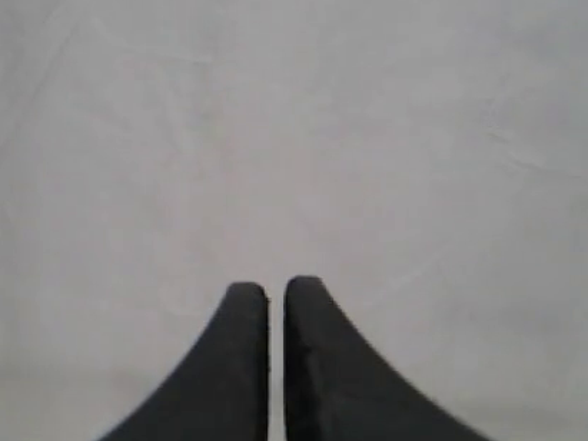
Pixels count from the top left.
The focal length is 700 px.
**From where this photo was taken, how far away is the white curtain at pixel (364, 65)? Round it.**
approx. 68 centimeters

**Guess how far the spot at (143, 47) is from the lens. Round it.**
approx. 67 centimeters

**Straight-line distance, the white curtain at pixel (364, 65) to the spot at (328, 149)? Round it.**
approx. 9 centimeters

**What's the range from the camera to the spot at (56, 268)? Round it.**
approx. 70 centimeters

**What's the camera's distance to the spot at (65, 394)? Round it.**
approx. 73 centimeters

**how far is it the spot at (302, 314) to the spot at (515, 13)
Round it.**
approx. 64 centimeters

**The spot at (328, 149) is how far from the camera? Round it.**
approx. 69 centimeters

